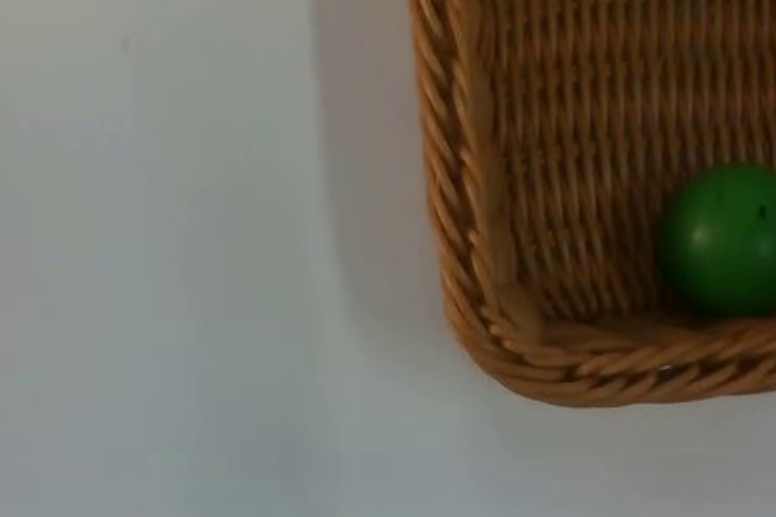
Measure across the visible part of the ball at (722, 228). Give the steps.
True size ≈ 4.2 cm
Opposite edges: (722, 167), (722, 315)
Size in the image = 315 − 167 = 148 px
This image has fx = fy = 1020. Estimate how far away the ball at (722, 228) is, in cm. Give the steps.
Depth = focal length × true size ÷ size in the image = 1020 × 4.2 ÷ 148 = 28.9 cm
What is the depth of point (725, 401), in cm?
32.3
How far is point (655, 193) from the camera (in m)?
0.324
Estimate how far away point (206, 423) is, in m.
0.321
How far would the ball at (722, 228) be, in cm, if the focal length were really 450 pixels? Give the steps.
Depth = focal length × true size ÷ size in the image = 450 × 4.2 ÷ 148 = 12.8 cm
